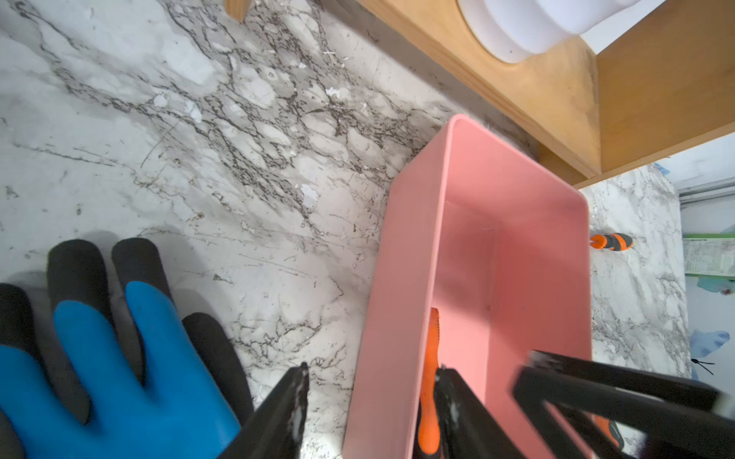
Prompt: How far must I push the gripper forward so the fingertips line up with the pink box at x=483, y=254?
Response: 15.9 centimetres

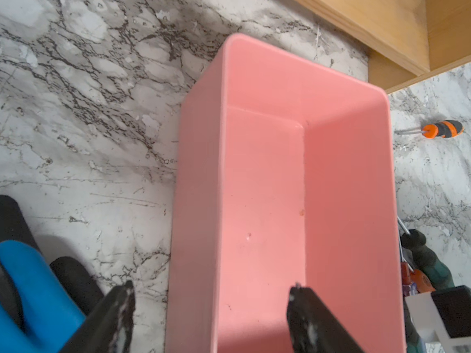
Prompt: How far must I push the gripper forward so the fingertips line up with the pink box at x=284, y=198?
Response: 15.3 centimetres

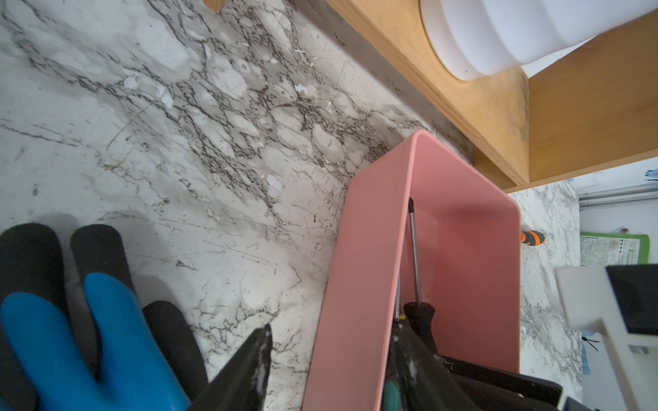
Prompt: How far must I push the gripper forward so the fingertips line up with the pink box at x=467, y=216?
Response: 15.7 centimetres

